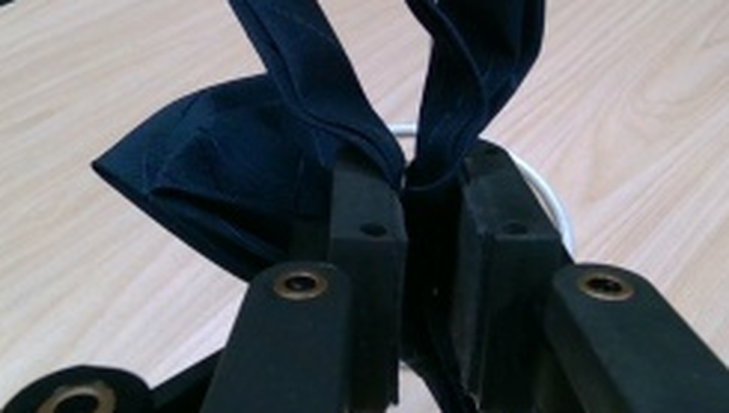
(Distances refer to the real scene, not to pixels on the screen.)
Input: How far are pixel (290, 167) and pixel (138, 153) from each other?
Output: I'd say 3.1 centimetres.
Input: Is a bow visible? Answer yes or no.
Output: yes
